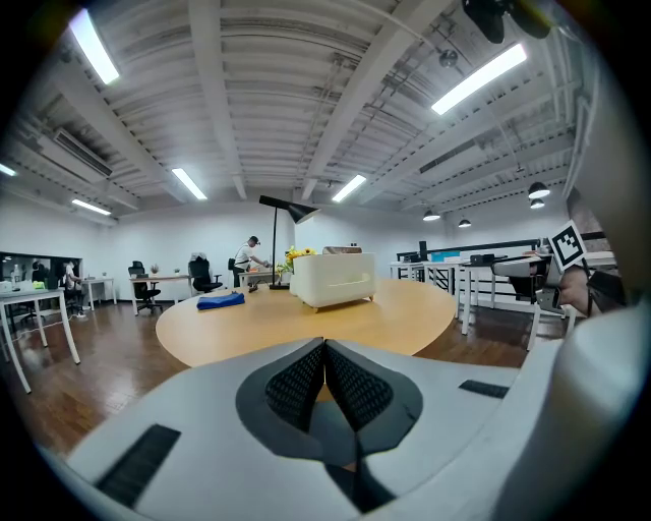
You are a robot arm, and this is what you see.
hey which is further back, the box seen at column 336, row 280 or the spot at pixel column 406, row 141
the spot at pixel column 406, row 141
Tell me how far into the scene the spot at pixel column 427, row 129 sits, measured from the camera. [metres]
1.867 metres
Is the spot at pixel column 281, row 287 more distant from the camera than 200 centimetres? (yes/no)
no
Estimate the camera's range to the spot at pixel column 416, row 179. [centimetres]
336.4 centimetres
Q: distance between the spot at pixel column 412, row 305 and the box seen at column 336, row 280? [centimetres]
18.7 centimetres
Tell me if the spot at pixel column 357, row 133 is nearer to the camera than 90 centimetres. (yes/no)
no
